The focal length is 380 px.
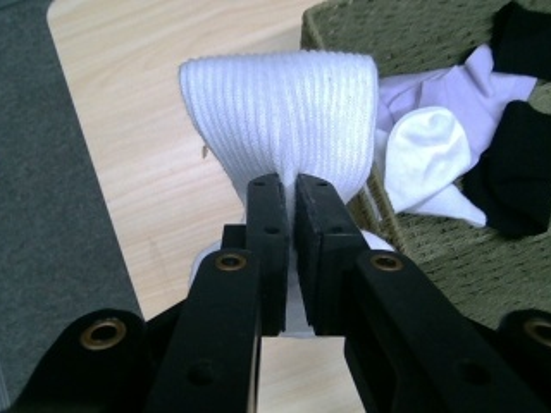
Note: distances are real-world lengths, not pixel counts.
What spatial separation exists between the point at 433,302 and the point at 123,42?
424 millimetres

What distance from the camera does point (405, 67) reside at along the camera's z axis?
1.258ft

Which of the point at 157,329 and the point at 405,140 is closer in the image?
the point at 157,329

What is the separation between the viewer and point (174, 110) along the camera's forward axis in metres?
0.383

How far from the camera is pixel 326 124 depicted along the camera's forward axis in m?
0.137

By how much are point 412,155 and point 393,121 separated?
45 mm

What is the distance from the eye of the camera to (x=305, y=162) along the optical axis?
0.139 meters

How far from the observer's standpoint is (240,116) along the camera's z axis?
134mm

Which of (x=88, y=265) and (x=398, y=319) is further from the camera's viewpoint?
(x=88, y=265)

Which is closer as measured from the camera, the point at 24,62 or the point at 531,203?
the point at 531,203

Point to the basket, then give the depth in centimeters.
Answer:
(500, 258), 36.0 centimeters

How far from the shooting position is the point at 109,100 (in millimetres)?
384

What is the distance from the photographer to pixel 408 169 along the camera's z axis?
332 mm

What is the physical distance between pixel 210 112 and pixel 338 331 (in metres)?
0.088

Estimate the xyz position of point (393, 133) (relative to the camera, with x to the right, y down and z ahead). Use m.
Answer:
(0.105, -0.065, 0.337)

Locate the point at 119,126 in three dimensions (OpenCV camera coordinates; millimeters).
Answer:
(-161, -83, 380)

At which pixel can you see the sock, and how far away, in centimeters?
(284, 124), 13.3 centimeters

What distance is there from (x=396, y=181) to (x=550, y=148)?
6.16 inches

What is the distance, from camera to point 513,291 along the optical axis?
333 mm
